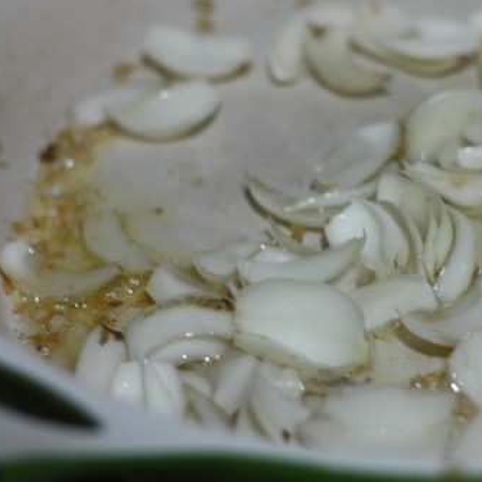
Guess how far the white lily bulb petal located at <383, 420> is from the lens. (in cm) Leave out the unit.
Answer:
40.4
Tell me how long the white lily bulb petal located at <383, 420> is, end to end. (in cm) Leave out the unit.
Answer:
3.4
